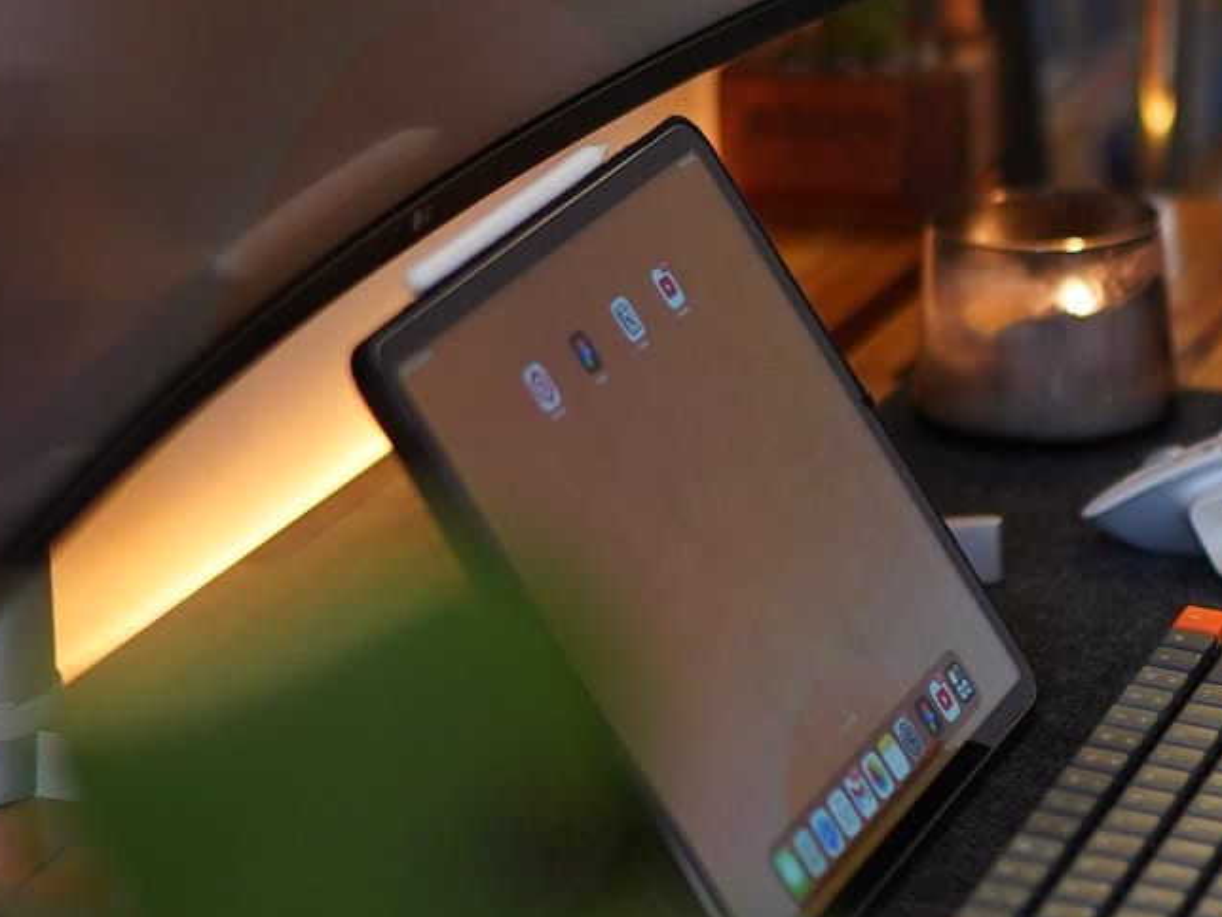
- How far does the camera sit from the tablet at column 708, row 536? Reply in plain English.
- Close to 1.71 m.
